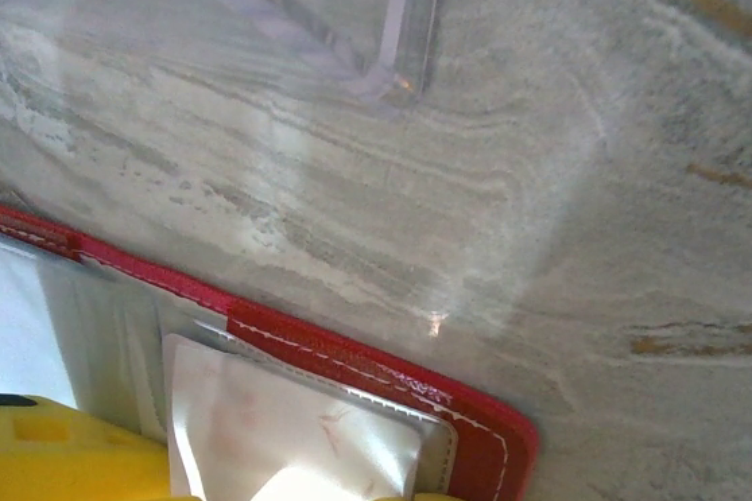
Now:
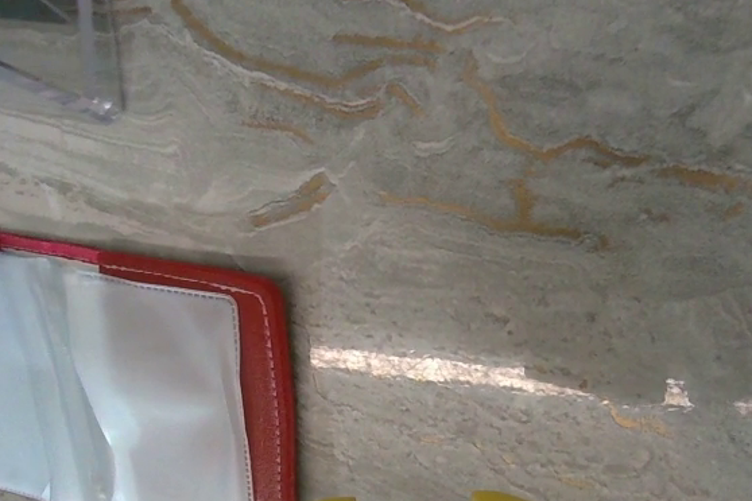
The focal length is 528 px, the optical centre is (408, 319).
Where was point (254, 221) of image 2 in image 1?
[634, 344]
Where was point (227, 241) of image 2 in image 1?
[557, 360]
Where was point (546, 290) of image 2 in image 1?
out of view
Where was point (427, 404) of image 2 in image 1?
out of view
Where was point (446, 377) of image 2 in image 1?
out of view
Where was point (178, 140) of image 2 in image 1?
[515, 173]
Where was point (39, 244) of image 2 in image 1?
[198, 284]
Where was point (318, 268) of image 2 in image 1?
[747, 450]
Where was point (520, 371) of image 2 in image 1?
out of view
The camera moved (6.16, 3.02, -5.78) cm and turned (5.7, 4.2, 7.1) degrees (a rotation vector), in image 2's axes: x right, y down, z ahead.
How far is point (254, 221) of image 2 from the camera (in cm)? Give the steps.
Same point in image 1: (634, 344)
Lens distortion: small
Corrected for the turn = (634, 344) rotated by (-5.7, -4.2, -7.1) degrees = (595, 370)
Parallax in x = 595 − 254 = 341 px
Pixels from centre = 595 − 408 = 187 px
Depth = (focal length × move right − pixels from centre × move ahead) / parallax = (528 × 6.16 − 187 × (-5.78)) / 341 = (3252.48 − (-1080.86)) / 341 = 4333.34 / 341 = 12.7 cm
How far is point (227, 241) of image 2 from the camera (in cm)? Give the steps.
Same point in image 1: (557, 360)
Lens distortion: small
Corrected for the turn = (557, 360) rotated by (-5.7, -4.2, -7.1) degrees = (525, 396)
Parallax in x = 525 − 227 = 298 px
Pixels from centre = 525 − 408 = 117 px
Depth = (focal length × move right − pixels from centre × move ahead) / parallax = (528 × 6.16 − 117 × (-5.78)) / 298 = (3252.48 − (-676.26)) / 298 = 3928.74 / 298 = 13.2 cm
